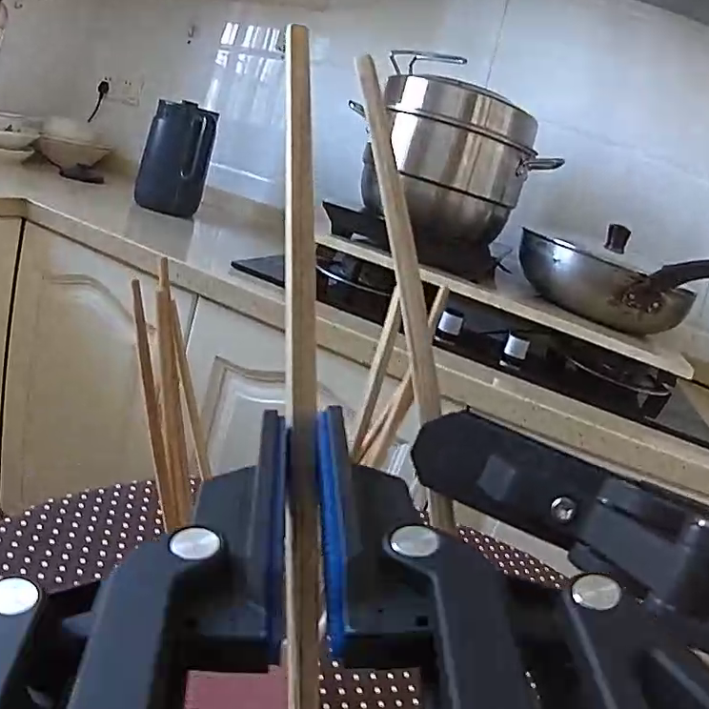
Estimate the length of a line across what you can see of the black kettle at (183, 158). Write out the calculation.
Actual size: about 13.0 cm
Endpoints: (144, 149), (208, 165)
Apparent size = sqrt((208 - 144)^2 + (165 - 149)^2) = 66 px
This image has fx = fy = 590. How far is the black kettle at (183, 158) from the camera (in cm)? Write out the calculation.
Depth = focal length * actual size / apparent size = 590 * 13.0 / 66 = 116.2 cm
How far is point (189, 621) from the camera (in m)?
0.064
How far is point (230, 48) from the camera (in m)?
1.305
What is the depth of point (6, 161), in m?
1.196
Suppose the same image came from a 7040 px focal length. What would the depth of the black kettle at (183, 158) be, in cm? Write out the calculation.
Depth = focal length * actual size / apparent size = 7040 * 13.0 / 66 = 1386.7 cm
